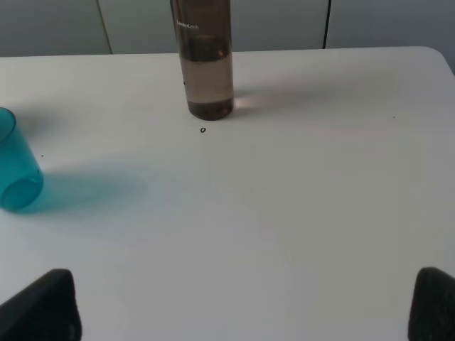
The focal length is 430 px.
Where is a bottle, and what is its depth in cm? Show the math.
Position in the image: (201, 20)
Edge pixels: (180, 60), (231, 58)
Size in pixels = √((231 - 180)² + (60 - 58)²) = 51 px
Real size ≈ 5.5 cm
Distance from the camera = focal length × real size / size in pixels = 430 × 5.5 / 51 = 46.4 cm
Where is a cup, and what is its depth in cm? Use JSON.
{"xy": [21, 175], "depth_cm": 40.5}
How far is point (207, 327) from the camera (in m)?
0.332
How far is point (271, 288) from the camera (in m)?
0.354
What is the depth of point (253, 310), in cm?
34.1
